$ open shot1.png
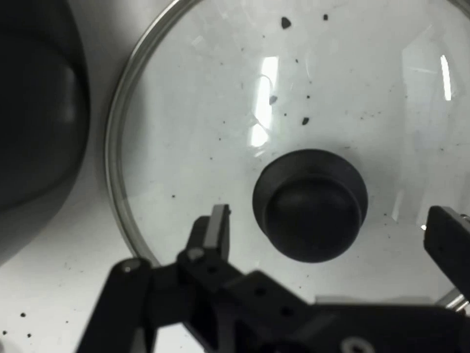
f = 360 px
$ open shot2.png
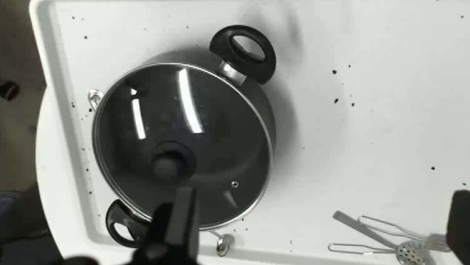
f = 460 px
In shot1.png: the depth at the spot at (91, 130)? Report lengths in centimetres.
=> 23.4 cm.
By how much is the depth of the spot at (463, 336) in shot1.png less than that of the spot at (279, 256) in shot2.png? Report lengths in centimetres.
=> 70.9 cm.
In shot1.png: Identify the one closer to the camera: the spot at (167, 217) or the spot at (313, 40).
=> The spot at (313, 40).
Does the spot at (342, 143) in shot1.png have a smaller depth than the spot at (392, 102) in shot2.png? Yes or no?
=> Yes.
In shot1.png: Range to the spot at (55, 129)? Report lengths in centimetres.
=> 16.5 cm.
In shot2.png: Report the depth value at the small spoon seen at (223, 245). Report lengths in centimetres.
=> 78.9 cm.
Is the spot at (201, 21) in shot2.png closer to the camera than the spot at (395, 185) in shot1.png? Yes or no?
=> No.
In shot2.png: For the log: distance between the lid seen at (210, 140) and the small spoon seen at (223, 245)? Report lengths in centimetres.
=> 20.0 cm.
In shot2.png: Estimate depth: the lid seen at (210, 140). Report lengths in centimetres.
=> 71.4 cm.
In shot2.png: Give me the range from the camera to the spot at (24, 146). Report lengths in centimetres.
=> 180.6 cm.
